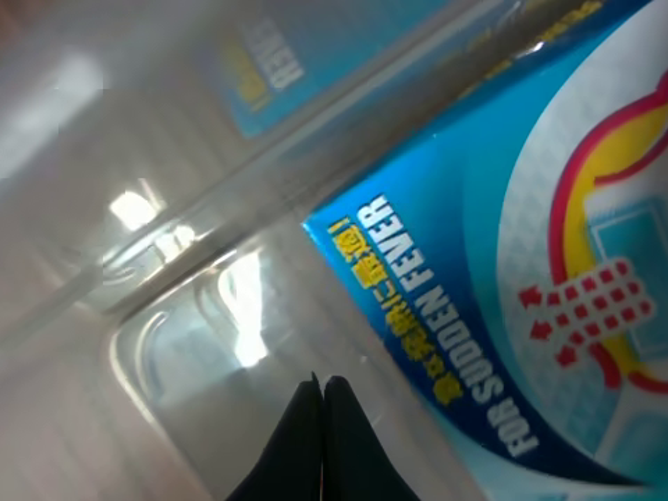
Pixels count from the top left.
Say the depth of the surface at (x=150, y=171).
124 millimetres.
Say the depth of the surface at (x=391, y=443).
131 millimetres.
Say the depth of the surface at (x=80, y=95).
122 millimetres.
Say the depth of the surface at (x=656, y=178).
76 millimetres.
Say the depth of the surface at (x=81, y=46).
119 millimetres.
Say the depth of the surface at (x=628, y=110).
75 millimetres.
